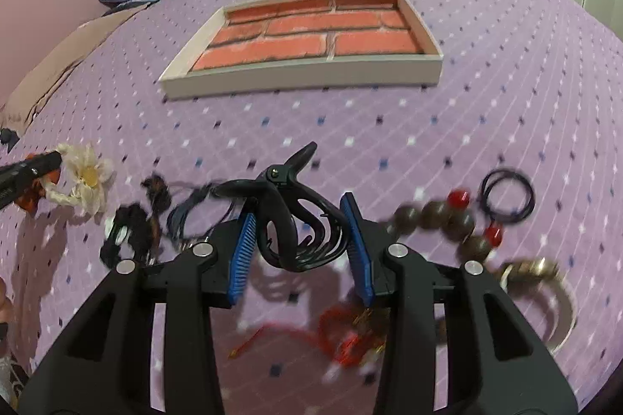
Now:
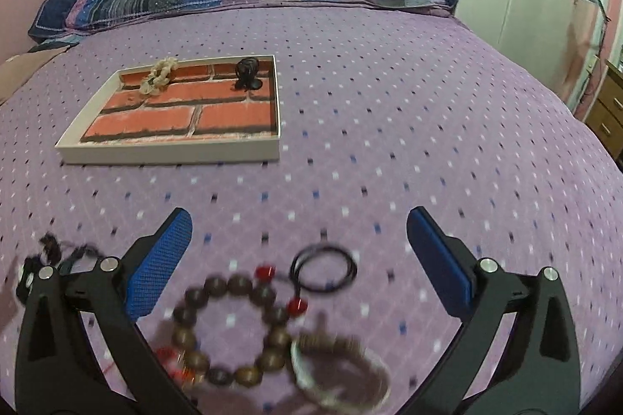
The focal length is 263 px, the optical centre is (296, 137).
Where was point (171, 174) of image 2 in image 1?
[319, 98]
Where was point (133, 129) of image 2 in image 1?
[256, 58]
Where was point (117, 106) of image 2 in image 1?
[228, 40]
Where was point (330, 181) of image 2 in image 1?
[491, 108]
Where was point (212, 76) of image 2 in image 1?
[334, 8]
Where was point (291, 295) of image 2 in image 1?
[483, 224]
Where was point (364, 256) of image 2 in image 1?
[536, 184]
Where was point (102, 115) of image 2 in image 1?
[211, 49]
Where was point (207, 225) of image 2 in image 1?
[381, 148]
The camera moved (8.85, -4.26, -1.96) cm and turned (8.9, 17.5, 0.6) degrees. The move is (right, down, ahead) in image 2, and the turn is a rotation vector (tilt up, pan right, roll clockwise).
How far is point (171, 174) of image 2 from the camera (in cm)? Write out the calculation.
In image 1: (319, 98)
Lens distortion: too large to triangulate
Estimated depth ≈ 28.1 cm
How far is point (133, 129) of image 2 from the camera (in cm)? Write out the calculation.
In image 1: (256, 58)
Lens distortion: too large to triangulate
Estimated depth ≈ 34.2 cm
